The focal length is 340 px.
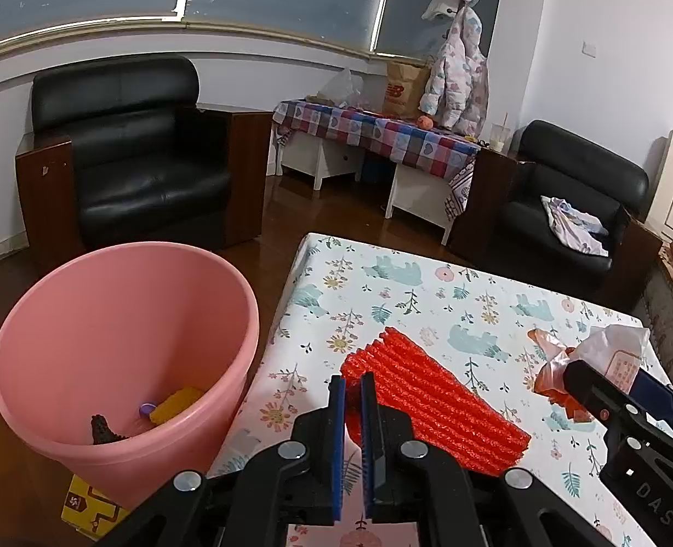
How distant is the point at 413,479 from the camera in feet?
0.22

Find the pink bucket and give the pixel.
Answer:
[119, 341]

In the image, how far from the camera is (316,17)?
1753 millimetres

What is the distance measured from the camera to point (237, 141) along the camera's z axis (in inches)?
42.44

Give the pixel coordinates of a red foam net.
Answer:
[438, 406]

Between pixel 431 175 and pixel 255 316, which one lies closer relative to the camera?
pixel 255 316

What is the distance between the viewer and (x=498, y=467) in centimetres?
11.7

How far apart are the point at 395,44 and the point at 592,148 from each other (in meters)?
1.60

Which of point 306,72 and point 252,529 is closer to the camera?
point 252,529

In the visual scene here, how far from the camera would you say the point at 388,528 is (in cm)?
14.9

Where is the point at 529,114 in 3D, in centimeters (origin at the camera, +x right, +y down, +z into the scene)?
(115.1, -99.4, 164.4)

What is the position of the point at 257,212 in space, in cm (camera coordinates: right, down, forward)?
(-31.8, -24.5, 131.9)

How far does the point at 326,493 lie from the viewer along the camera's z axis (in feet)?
0.21

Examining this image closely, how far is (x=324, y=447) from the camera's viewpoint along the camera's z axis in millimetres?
81

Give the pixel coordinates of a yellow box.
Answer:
(87,511)

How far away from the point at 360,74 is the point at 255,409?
8.939 feet

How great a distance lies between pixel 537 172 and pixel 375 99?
49.04 inches

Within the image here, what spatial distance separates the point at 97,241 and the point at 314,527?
3.263 feet

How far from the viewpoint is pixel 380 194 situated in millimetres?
2188

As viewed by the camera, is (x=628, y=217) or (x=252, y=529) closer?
(x=252, y=529)

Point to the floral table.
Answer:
(404, 292)
